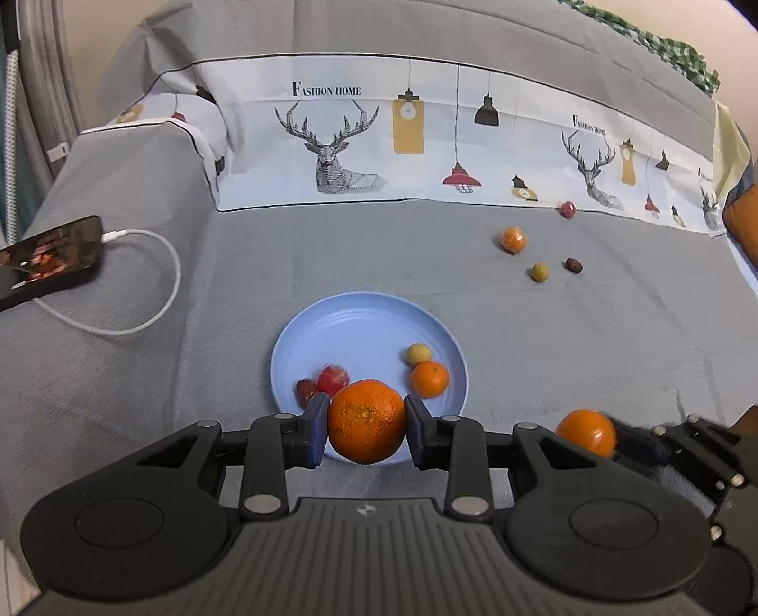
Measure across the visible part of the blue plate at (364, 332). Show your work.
True size ≈ 20.0 cm
Edge pixels: (272, 352), (462, 354)
Size in the image = √((462 − 272)² + (354 − 352)²) = 190 px
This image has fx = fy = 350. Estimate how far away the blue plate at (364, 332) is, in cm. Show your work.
Distance = focal length × true size ÷ size in the image = 350 × 20.0 ÷ 190 = 36.8 cm
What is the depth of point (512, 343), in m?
0.413
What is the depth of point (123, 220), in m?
0.266
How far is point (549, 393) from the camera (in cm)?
37.1
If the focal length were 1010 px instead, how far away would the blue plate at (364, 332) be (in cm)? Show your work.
Distance = focal length × true size ÷ size in the image = 1010 × 20.0 ÷ 190 = 106.3 cm
